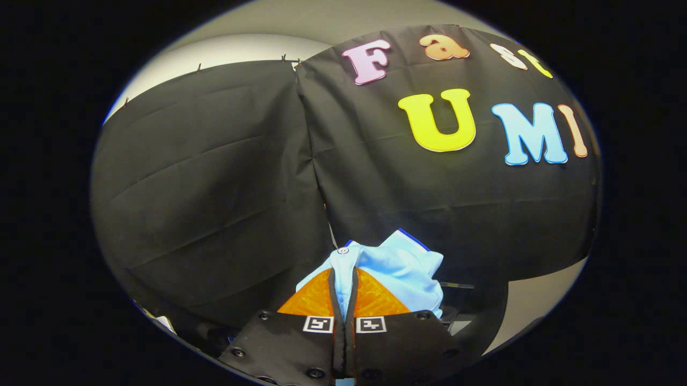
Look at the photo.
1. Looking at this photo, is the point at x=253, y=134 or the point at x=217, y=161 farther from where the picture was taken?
the point at x=253, y=134
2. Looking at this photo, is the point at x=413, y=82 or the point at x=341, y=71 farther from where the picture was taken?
the point at x=341, y=71
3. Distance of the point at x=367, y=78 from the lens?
659 millimetres
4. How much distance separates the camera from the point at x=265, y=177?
715 millimetres
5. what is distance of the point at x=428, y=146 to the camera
671 millimetres
